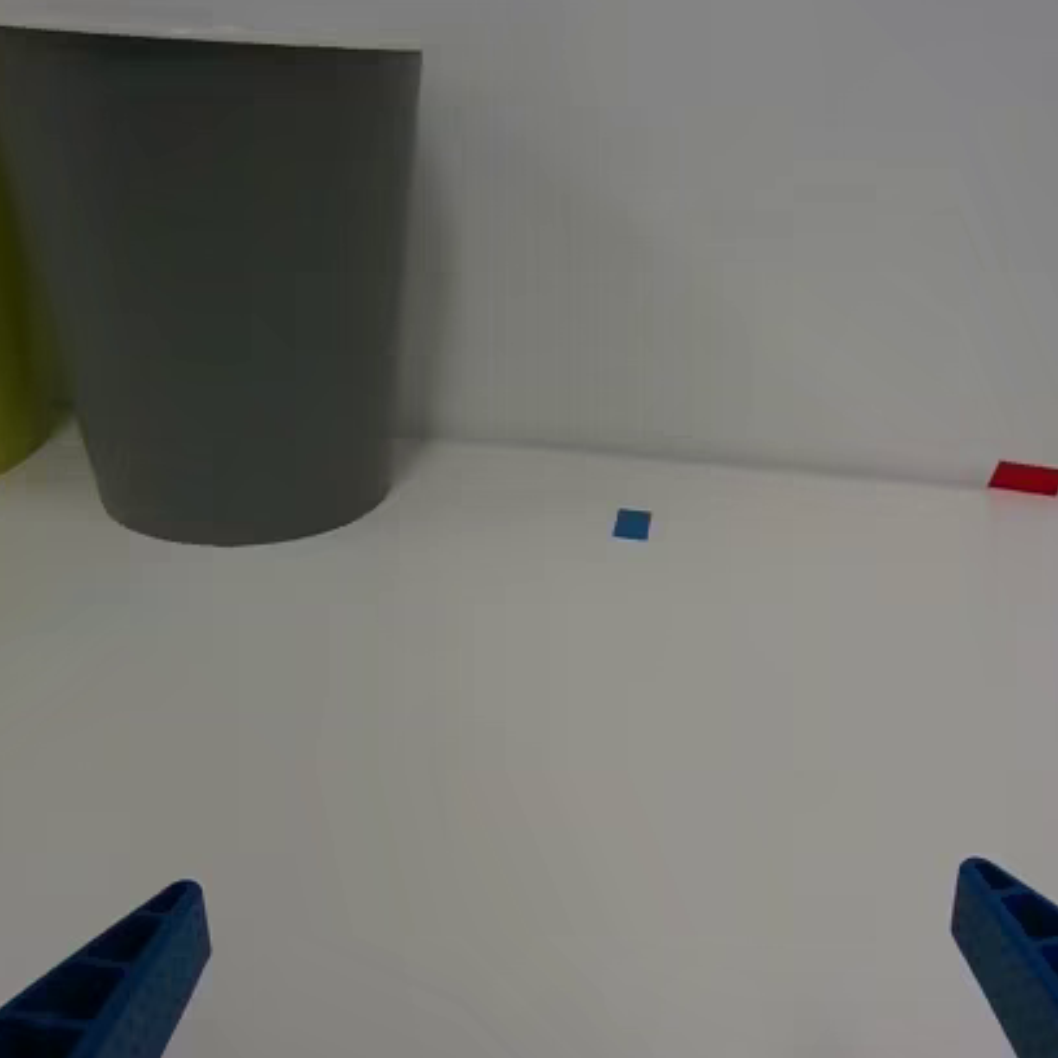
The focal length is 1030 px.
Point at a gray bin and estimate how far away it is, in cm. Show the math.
Pixel: (221, 273)
Edge pixels: (168, 538), (197, 43)
Span in pixels = sqrt((197 - 168)^2 + (538 - 43)^2) = 496 px
Real span: about 22.9 cm
Distance from the camera = focal length * real span / span in pixels = 1030 * 22.9 / 496 = 47.6 cm
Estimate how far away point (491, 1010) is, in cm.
28.0
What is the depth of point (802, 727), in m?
0.408
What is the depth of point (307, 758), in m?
0.371
